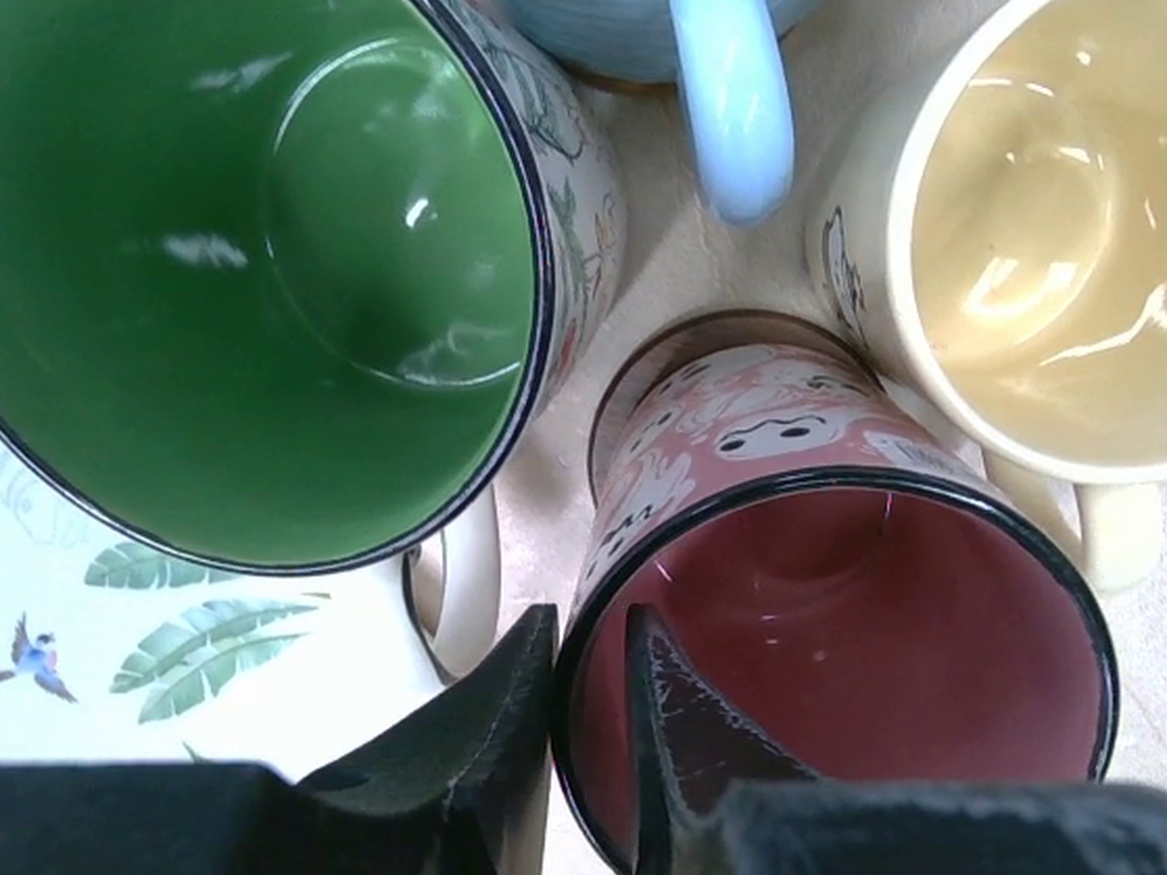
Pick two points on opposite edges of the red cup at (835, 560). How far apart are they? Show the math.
Real span ~ 6.5 cm
Opposite edges: (572, 616), (1027, 520)
Apparent span = sqrt((1027 - 572)**2 + (616 - 520)**2) = 465 px
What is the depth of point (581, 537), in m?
0.252
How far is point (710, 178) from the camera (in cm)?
14.3
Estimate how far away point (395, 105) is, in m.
0.211
